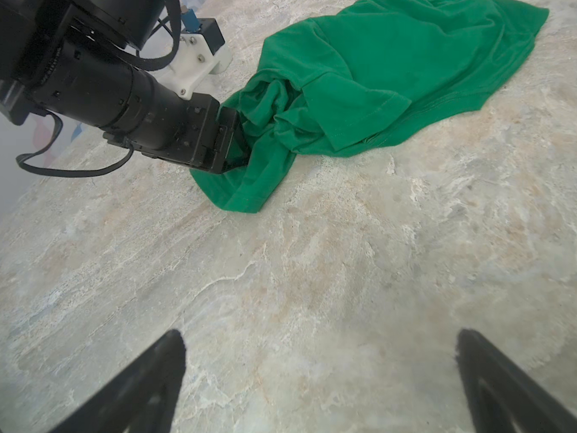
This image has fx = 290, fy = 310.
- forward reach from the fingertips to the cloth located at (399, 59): 33.7 centimeters
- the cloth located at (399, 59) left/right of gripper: right
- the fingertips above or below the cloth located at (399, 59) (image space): below
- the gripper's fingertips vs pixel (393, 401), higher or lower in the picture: higher
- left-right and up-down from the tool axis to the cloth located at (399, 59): 10.2 centimeters right, then 5.1 centimeters up
